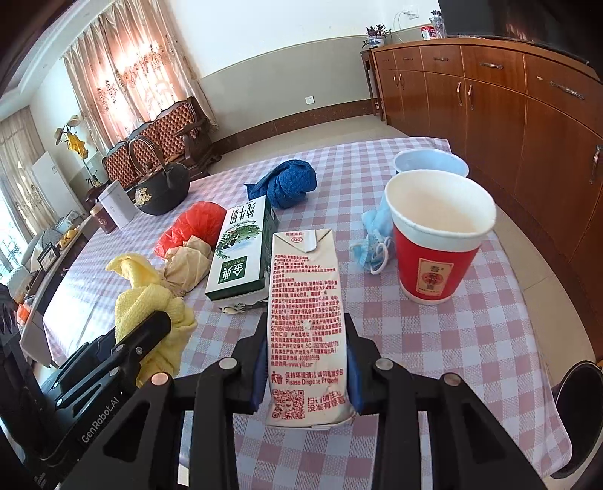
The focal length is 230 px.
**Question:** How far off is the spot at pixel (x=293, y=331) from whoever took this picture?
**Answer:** 0.098 metres.

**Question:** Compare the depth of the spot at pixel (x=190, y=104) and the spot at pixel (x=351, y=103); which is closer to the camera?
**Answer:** Should be the spot at pixel (x=190, y=104).

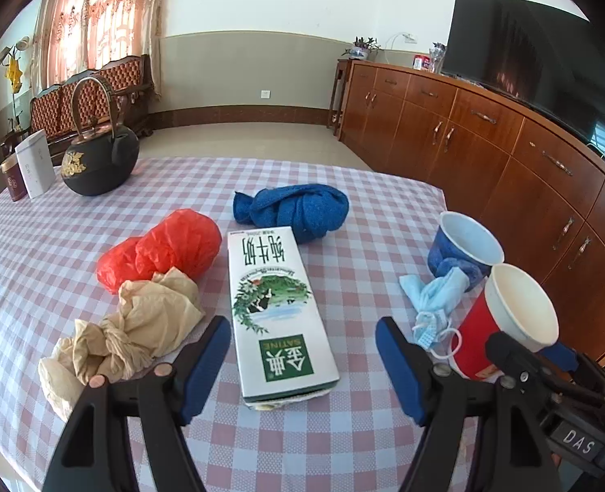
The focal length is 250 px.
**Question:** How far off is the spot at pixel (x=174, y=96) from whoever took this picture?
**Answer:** 1.873 metres.

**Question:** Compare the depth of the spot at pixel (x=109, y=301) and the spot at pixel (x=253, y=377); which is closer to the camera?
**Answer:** Should be the spot at pixel (x=253, y=377).

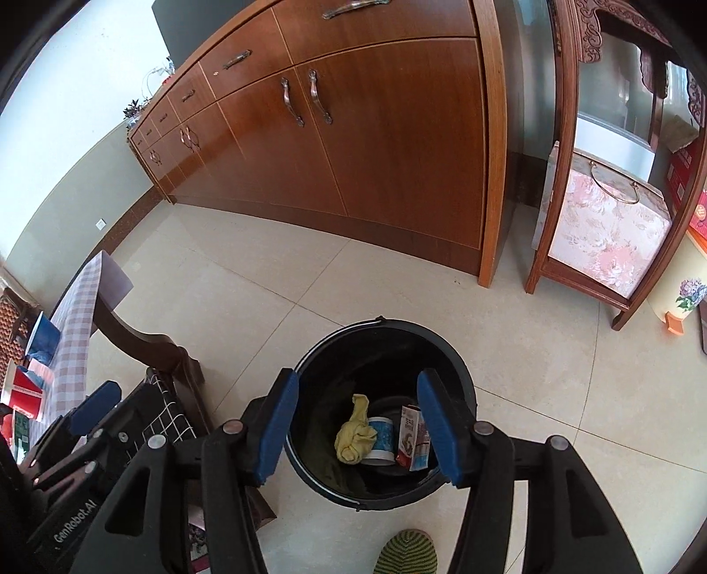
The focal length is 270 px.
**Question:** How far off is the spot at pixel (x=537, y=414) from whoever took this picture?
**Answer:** 0.427 metres.

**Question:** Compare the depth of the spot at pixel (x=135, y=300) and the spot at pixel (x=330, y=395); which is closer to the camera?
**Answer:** Should be the spot at pixel (x=330, y=395).

